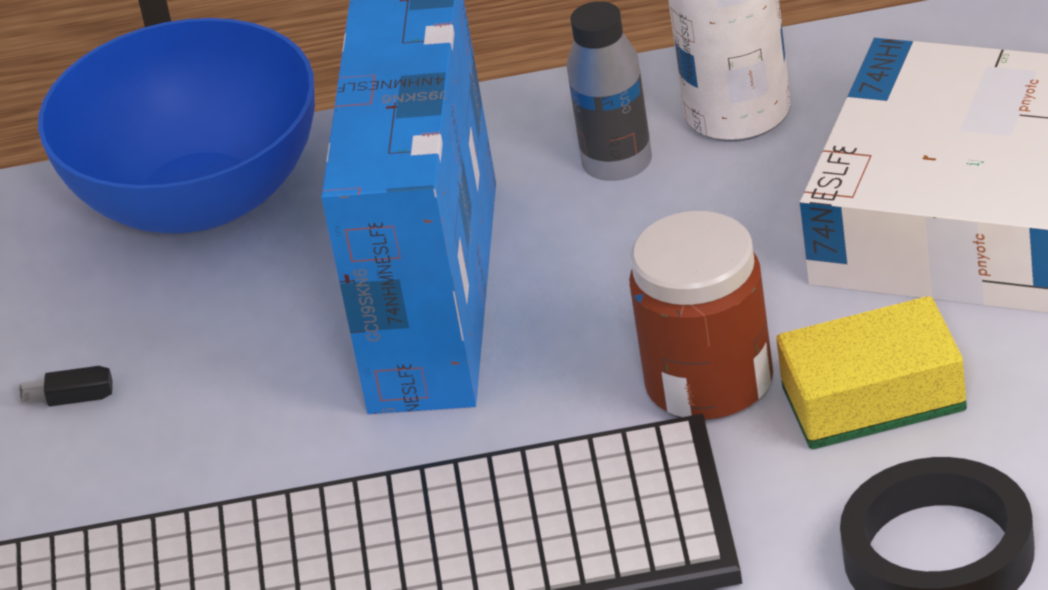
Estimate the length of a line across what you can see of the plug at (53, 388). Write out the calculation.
Actual size ≈ 5.5 cm
Edge pixels: (20, 393), (112, 380)
Size in pixels = √((112 − 20)² + (393 − 380)²) = 93 px
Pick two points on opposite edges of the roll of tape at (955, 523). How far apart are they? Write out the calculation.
Actual size ≈ 10.2 cm
Edge pixels: (840, 523), (1032, 523)
Size in pixels = 1032 − 840 = 192 px
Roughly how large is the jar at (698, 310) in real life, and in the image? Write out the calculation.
Actual size ≈ 11.7 cm
Edge pixels: (687, 212), (712, 419)
Size in pixels = √((712 − 687)² + (419 − 212)²) = 209 px
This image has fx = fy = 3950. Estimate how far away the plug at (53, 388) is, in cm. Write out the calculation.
Distance = focal length × actual size ÷ size in pixels = 3950 × 5.5 ÷ 93 = 233.6 cm
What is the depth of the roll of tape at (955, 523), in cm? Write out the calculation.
Distance = focal length × actual size ÷ size in pixels = 3950 × 10.2 ÷ 192 = 209.8 cm
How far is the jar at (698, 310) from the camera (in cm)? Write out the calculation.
Distance = focal length × actual size ÷ size in pixels = 3950 × 11.7 ÷ 209 = 221.1 cm
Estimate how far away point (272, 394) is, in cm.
229.0
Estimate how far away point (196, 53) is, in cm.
247.9
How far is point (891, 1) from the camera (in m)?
4.050
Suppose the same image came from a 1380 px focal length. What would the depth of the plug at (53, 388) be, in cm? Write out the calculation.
Distance = focal length × actual size ÷ size in pixels = 1380 × 5.5 ÷ 93 = 81.6 cm
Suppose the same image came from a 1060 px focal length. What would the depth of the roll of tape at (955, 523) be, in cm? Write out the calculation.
Distance = focal length × actual size ÷ size in pixels = 1060 × 10.2 ÷ 192 = 56.3 cm
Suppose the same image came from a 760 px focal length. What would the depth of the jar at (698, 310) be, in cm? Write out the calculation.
Distance = focal length × actual size ÷ size in pixels = 760 × 11.7 ÷ 209 = 42.5 cm
